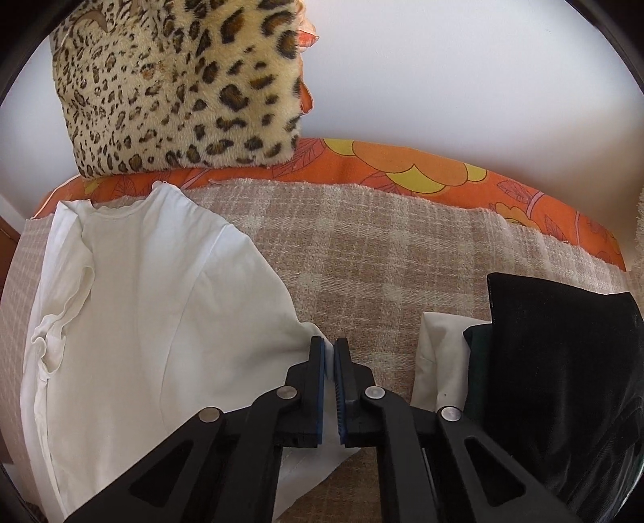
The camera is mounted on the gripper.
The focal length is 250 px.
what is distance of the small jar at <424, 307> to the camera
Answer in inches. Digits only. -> not in frame
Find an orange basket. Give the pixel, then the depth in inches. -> orange basket not visible
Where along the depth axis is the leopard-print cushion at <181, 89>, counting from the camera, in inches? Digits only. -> 5.2
